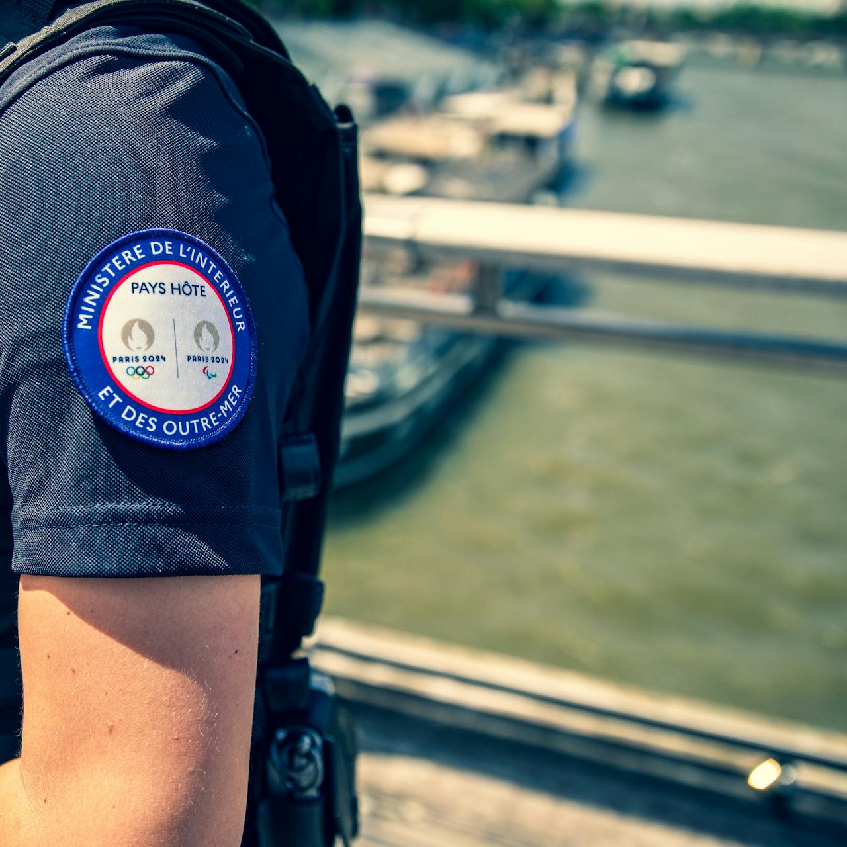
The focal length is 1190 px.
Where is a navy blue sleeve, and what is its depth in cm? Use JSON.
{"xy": [32, 261], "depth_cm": 43.7}
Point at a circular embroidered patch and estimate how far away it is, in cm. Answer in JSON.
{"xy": [163, 339], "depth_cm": 43.9}
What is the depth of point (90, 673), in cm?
42.7
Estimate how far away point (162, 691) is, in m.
0.426
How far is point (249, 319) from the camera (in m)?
0.452
